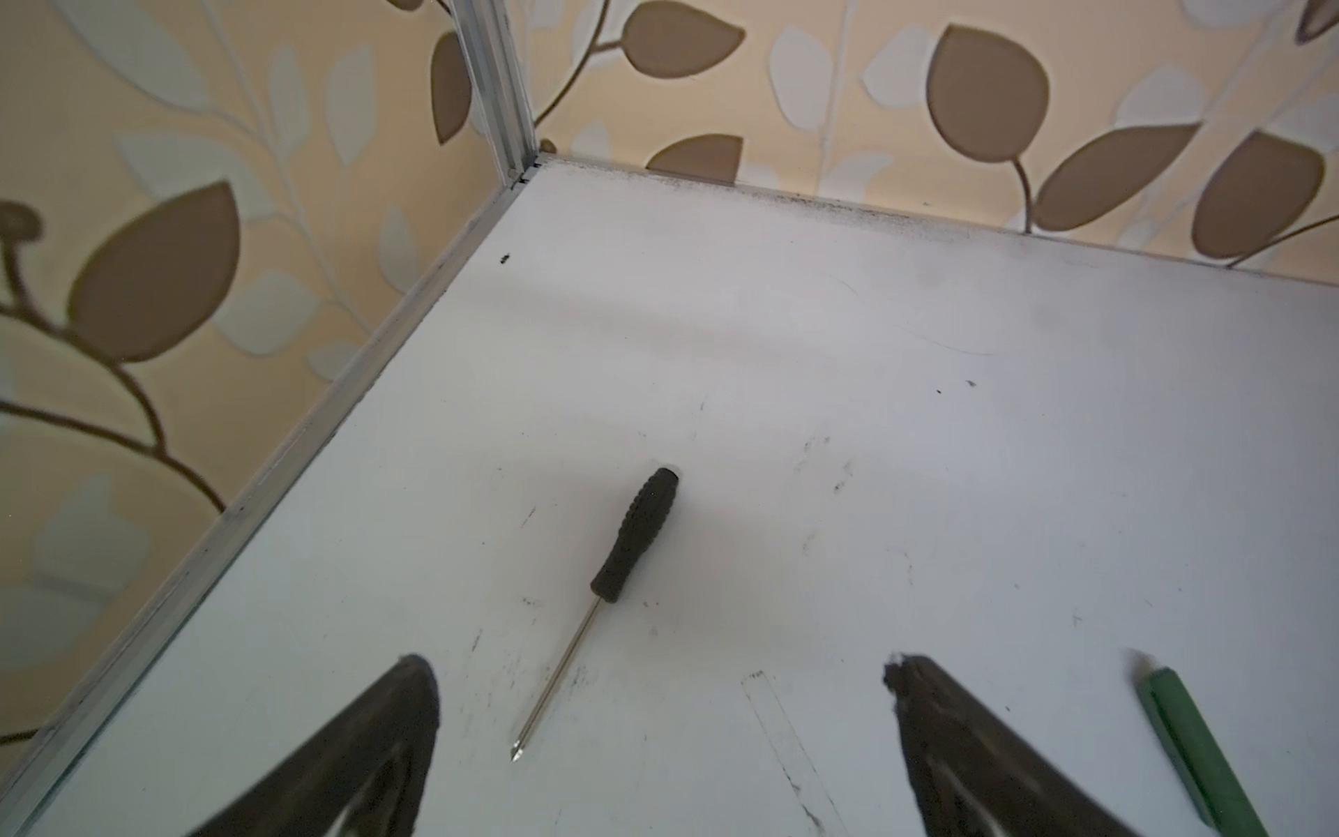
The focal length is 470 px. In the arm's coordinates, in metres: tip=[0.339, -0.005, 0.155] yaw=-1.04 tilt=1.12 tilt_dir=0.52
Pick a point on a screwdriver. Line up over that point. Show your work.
Screwdriver: at (648, 510)
Spot straight below the gripper: (657, 749)
Offset right in the picture ≈ -0.006 m
Offset up in the picture ≈ 0.101 m
Picture right, in the arm's axes = (cos(yaw), sin(yaw)) = (cos(-1.04), sin(-1.04)) = (0.506, -0.862)
Picture up, in the arm's axes = (-sin(yaw), cos(yaw)) = (0.862, 0.506)
Move = offset right · picture right + offset up · picture up = -0.006 · (0.506, -0.862) + 0.101 · (0.862, 0.506) = (0.084, 0.056) m
Target = tip + move = (0.339, -0.005) + (0.084, 0.056) = (0.423, 0.051) m
Distance to move = √(0.084² + 0.056²) = 0.101 m
Lined up before moving (within 0.02 m)? 0.101 ≥ 0.02, so no
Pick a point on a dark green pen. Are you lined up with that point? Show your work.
Dark green pen: at (1220, 800)
Spot straight below the gripper: (657, 749)
Offset right in the picture ≈ 0.231 m
Offset up in the picture ≈ -0.020 m
Picture right, in the arm's axes = (cos(yaw), sin(yaw)) = (cos(-1.04), sin(-1.04)) = (0.506, -0.862)
Picture up, in the arm's axes = (-sin(yaw), cos(yaw)) = (0.862, 0.506)
Move = offset right · picture right + offset up · picture up = 0.231 · (0.506, -0.862) + (-0.020) · (0.862, 0.506) = (0.100, -0.209) m
Target = tip + move = (0.339, -0.005) + (0.100, -0.209) = (0.439, -0.214) m
Distance to move = √(0.100² + (-0.209)²) = 0.232 m
Lined up (within 0.02 m)? 0.232 ≥ 0.02, so no
